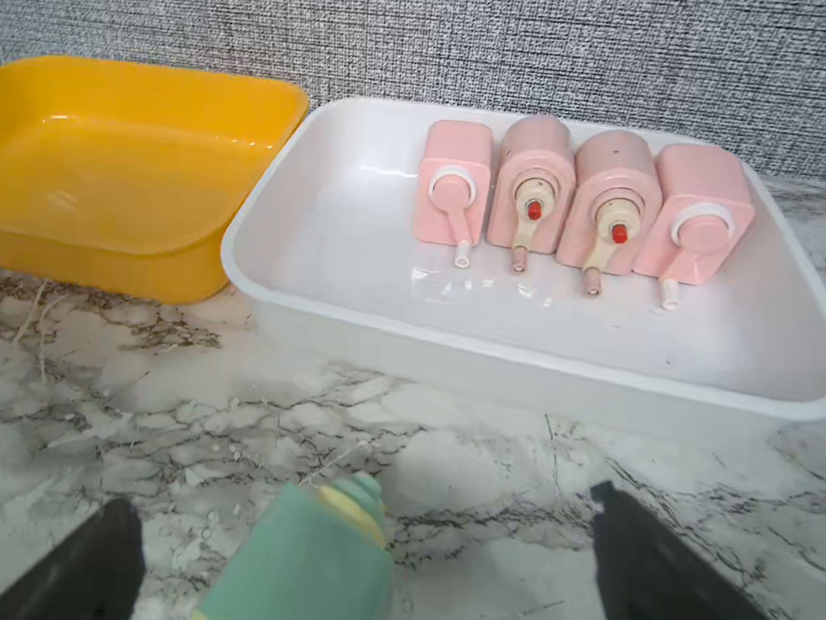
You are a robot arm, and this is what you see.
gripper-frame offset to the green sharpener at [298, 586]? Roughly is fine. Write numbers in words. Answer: Left: twenty-four millimetres, then down: eighty millimetres, then forward: thirty-six millimetres
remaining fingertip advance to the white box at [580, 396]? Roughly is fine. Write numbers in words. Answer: One hundred forty millimetres
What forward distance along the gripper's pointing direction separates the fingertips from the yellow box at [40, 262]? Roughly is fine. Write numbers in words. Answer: Two hundred forty-three millimetres
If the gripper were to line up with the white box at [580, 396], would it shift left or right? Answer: Right
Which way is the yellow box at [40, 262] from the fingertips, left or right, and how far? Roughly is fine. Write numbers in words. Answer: Left: two hundred forty-two millimetres
